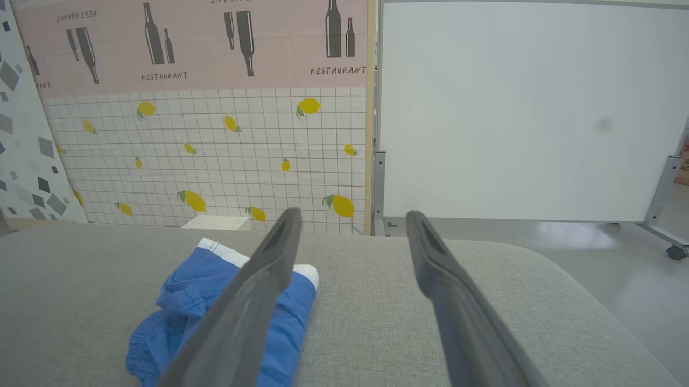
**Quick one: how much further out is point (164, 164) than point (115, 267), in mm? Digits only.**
634

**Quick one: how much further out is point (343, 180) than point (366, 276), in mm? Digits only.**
593

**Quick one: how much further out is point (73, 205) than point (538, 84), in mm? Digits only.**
227

